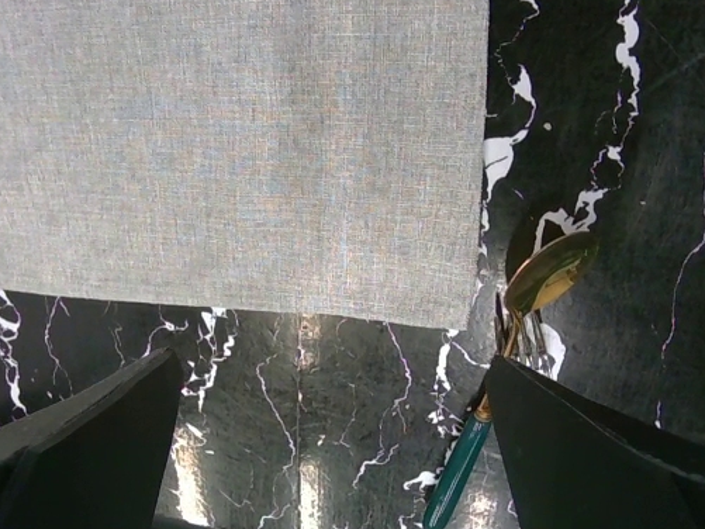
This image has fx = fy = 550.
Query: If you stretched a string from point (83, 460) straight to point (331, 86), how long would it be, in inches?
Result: approx. 7.8 inches
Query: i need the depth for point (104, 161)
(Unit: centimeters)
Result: approx. 29.1 centimeters
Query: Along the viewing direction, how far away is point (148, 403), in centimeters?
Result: approx. 12.4 centimeters
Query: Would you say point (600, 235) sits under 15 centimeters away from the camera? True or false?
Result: false
